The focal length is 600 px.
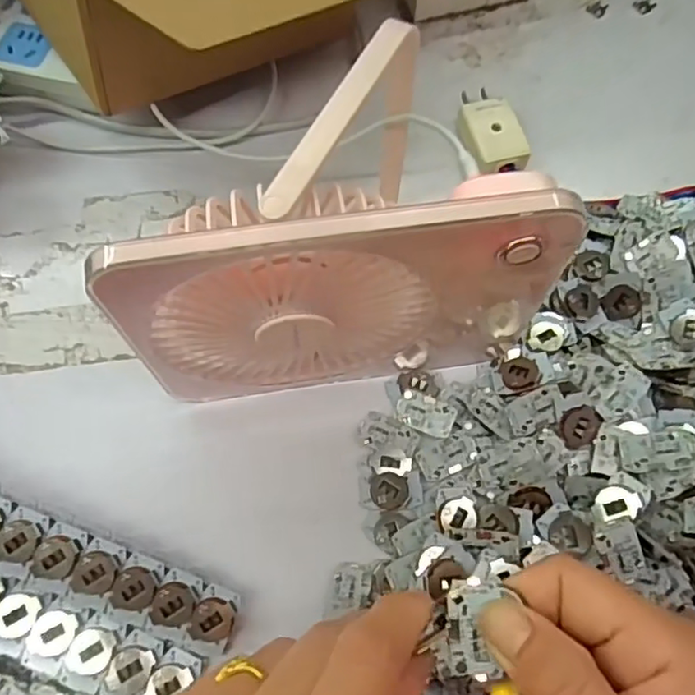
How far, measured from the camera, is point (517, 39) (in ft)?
1.375

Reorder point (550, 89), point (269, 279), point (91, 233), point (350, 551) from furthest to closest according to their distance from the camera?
point (550, 89), point (91, 233), point (350, 551), point (269, 279)

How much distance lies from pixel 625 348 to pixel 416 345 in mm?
107

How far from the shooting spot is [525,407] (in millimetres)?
291

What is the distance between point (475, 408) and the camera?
0.987 ft

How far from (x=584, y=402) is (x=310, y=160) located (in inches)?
7.00

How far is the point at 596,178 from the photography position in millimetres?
368

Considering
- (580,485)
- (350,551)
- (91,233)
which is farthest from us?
(91,233)

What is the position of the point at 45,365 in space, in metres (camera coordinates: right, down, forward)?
(-0.162, 0.010, 0.322)

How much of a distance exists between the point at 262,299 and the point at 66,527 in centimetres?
13.5

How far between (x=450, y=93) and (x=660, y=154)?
13.9 cm

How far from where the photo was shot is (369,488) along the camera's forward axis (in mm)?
295

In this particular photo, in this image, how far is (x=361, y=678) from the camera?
0.169 meters

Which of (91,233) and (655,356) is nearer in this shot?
(655,356)

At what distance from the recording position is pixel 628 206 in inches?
13.67

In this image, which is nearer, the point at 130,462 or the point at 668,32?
the point at 130,462

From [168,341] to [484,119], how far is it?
0.237m

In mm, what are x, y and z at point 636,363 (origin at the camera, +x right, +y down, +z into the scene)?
(144, 8, 301)

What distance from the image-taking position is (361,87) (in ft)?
0.723

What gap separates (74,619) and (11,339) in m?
0.153

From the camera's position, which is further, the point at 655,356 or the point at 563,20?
the point at 563,20

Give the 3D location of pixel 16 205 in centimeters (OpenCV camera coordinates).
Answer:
(-20.1, -8.6, 36.5)

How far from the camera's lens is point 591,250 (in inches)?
13.23
